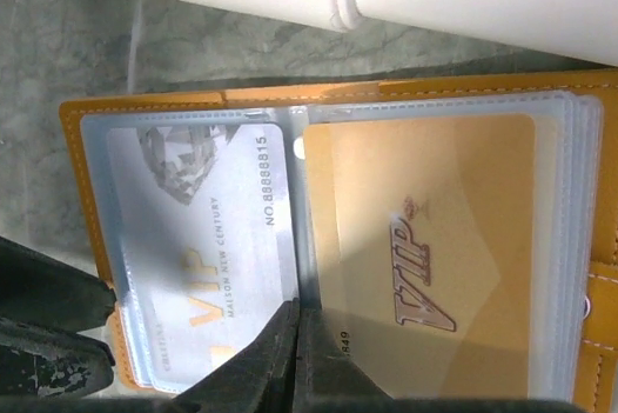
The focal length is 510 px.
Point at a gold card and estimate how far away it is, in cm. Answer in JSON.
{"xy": [420, 181], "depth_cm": 11.5}
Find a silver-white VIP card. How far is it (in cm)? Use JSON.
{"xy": [202, 242], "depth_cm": 15.0}
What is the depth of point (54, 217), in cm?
18.4
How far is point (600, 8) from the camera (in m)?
0.085
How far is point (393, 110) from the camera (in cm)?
11.4
